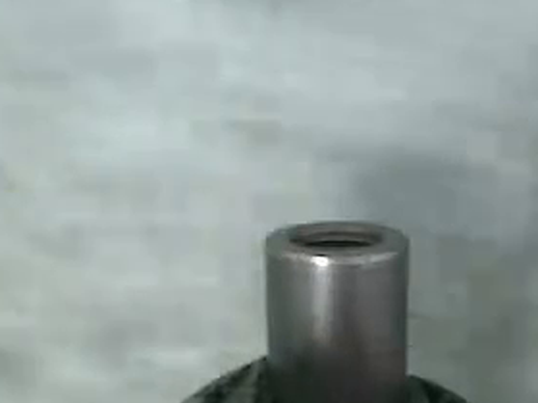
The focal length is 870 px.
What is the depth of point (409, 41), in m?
0.135
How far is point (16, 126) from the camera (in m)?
0.134
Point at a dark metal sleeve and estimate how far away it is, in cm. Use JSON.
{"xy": [338, 274], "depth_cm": 10.7}
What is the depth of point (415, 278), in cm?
13.6
